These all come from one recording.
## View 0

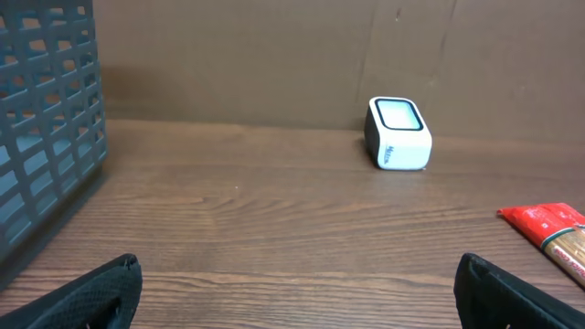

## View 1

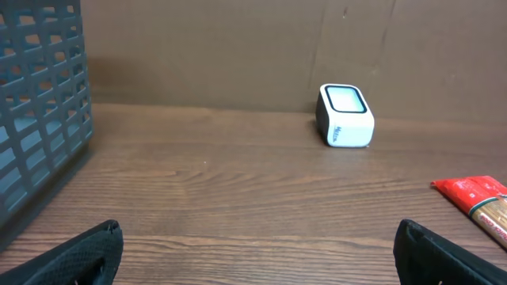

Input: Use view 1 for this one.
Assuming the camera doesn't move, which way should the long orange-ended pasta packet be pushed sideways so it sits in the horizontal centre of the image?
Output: left
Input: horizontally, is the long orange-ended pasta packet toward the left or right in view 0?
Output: right
